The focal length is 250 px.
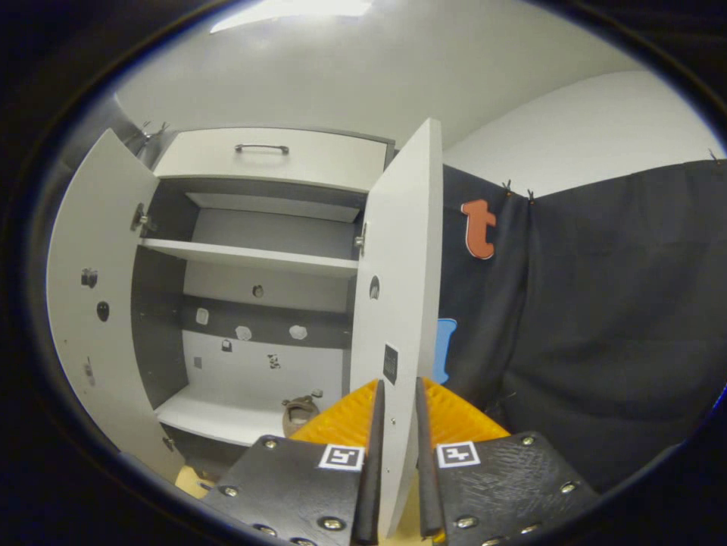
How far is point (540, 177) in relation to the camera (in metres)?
1.049

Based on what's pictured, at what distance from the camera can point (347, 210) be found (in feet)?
1.934

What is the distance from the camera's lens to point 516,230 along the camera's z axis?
936mm

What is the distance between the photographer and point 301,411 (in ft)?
1.947

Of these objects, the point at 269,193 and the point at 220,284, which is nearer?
the point at 269,193

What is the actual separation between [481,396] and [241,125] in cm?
126.8

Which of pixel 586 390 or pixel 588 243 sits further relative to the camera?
pixel 588 243

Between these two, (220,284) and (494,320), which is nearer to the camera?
(220,284)

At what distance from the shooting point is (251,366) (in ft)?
2.066

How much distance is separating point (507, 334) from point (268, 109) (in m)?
2.523

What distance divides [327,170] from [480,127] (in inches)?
81.10

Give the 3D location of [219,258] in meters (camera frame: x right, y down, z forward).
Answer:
(-0.326, -0.039, 0.486)

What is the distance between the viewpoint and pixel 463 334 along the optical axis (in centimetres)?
79.1

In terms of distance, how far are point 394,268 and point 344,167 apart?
0.314m

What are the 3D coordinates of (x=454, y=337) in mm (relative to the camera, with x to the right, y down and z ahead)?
(314, 255, 783)

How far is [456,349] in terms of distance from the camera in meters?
0.781

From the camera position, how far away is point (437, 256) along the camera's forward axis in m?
0.188

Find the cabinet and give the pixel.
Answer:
(267,262)
